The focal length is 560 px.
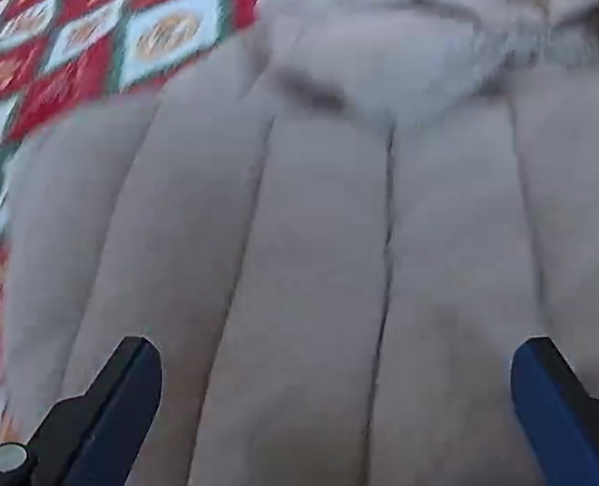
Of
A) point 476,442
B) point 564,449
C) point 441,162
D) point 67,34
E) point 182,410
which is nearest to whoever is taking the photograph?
point 564,449

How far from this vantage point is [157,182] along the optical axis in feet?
0.648

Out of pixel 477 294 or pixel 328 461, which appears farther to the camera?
pixel 477 294

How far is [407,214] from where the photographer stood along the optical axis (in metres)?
0.181

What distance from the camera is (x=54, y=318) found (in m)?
0.172

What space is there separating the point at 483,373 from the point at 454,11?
0.158 meters

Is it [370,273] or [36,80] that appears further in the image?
[36,80]

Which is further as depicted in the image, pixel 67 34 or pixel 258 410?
pixel 67 34

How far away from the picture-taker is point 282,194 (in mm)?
192

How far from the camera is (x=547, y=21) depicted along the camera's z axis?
0.791 ft

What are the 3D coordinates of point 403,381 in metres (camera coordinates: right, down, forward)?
(0.027, 0.036, 0.141)

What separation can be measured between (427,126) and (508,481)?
0.137 m

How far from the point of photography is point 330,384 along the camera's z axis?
14.5 cm

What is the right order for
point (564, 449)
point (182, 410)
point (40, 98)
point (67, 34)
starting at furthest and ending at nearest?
point (67, 34) → point (40, 98) → point (182, 410) → point (564, 449)

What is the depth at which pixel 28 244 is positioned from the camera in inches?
7.51

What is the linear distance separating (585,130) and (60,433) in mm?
190

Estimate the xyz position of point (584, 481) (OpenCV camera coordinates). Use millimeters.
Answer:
(42, 37, 71)

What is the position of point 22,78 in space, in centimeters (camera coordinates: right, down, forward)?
(-24.1, -13.6, 42.3)

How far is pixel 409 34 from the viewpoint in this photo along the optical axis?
21.0cm

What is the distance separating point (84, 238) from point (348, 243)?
0.092 m

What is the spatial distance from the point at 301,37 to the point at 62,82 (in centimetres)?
24.2

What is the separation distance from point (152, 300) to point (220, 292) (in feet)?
0.071

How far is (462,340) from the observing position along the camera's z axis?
144 millimetres
